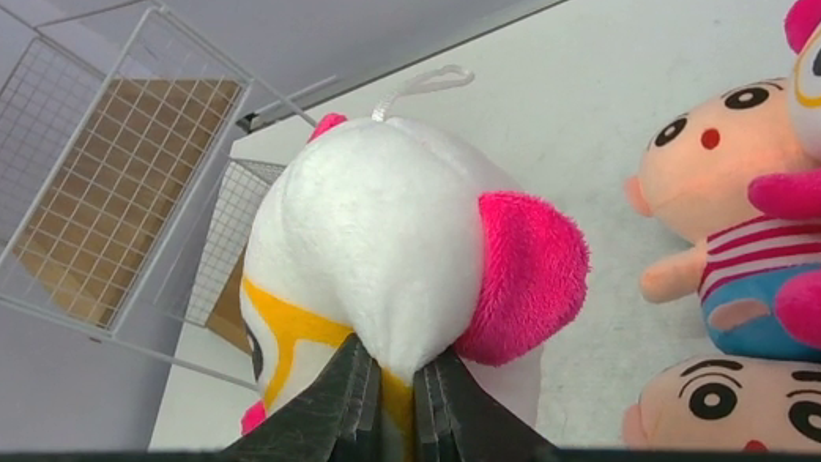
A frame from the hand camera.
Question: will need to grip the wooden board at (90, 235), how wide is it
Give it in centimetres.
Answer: 7 cm

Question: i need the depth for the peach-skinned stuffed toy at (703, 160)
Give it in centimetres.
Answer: 35 cm

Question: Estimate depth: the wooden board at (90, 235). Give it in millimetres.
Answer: 369 mm

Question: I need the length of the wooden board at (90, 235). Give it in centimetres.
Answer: 17 cm

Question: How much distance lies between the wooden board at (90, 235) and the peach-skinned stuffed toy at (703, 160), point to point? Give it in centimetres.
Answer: 36 cm

